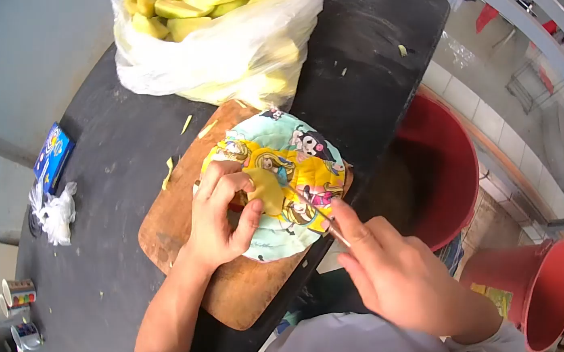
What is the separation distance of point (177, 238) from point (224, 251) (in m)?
0.117

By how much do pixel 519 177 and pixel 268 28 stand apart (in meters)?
1.266

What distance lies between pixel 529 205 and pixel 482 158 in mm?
410

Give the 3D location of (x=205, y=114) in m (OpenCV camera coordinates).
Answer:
(-0.136, -0.110, 0.415)

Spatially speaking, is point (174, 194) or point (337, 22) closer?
point (174, 194)

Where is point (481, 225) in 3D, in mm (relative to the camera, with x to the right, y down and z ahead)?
(1006, 242, 931)

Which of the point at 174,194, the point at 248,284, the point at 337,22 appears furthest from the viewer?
the point at 337,22

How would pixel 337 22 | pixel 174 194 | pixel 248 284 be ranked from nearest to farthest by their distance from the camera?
1. pixel 248 284
2. pixel 174 194
3. pixel 337 22

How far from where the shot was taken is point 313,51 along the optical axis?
419mm

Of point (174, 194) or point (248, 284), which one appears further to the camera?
point (174, 194)

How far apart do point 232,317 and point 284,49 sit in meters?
0.385

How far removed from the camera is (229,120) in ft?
1.216

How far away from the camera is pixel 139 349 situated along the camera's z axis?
0.795 ft

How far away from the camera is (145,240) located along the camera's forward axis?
344 mm

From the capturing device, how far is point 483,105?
964mm

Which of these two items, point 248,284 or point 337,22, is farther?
point 337,22

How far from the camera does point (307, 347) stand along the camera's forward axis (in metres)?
0.301

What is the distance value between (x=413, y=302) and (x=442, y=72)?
4.530 feet

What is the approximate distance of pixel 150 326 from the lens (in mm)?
258

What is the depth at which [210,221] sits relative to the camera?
254 millimetres

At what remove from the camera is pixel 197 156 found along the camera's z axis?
364mm

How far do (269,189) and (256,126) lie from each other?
0.377 feet

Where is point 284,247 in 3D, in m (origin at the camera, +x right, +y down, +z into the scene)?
(0.003, 0.094, 0.316)
